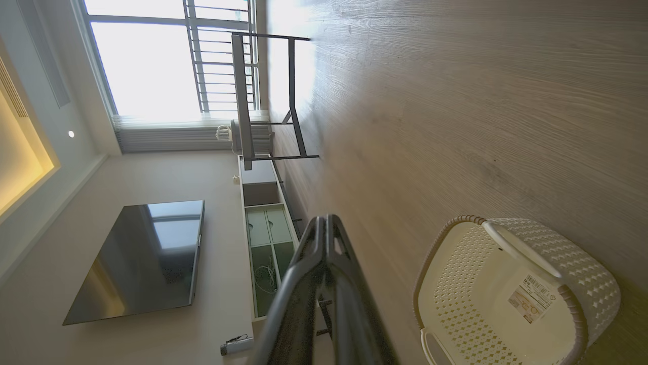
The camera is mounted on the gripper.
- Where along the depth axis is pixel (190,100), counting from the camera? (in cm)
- 332 cm.
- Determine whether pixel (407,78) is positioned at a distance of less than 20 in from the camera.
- No
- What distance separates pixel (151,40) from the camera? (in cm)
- The depth is 287 cm.
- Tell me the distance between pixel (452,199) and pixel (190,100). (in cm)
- Close to 362 cm.
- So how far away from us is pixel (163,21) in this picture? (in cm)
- 281 cm from the camera.
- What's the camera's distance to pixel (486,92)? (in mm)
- I'd estimate 483 mm.
